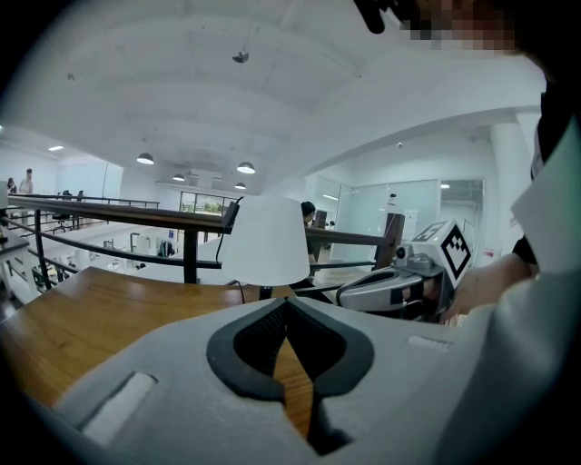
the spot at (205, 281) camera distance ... 200.9 centimeters
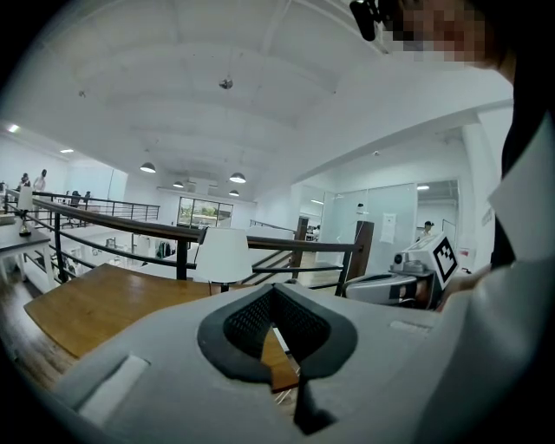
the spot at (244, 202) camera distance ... 587.7 centimeters
